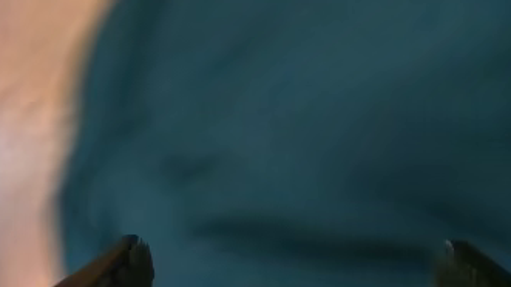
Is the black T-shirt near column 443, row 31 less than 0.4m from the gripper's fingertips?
yes
